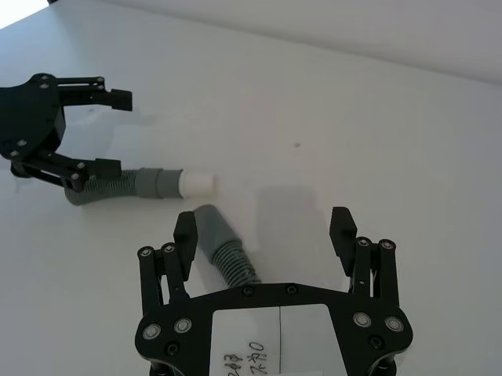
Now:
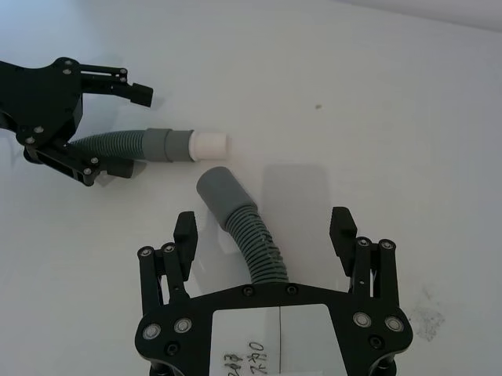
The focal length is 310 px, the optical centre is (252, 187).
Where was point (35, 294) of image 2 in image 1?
[22, 338]
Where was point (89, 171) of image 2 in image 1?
moved
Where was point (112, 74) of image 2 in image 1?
moved
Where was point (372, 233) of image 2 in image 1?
hidden
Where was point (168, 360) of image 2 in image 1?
on the gripper
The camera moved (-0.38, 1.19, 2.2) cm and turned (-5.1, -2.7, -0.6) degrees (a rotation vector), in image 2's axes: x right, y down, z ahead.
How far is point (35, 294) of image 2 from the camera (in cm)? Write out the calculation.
In image 1: (22, 338)
Lens distortion: small
Corrected for the turn = (22, 338) rotated by (5.1, 2.7, 0.6) degrees = (50, 299)
Disparity in x = 50 - 35 = 15 px
Pixels from centre = 50 - 252 = -202 px
Depth = (focal length · move right - pixels from centre · move ahead) / disparity = (310 · (-0.38) - (-202) · 2.2) / 15 = (-117.8 - (-444.4)) / 15 = 326.6 / 15 = 21.8 cm
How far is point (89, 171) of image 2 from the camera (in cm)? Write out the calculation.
In image 1: it moved, so can't triangulate
Estimated depth ≈ 20.7 cm
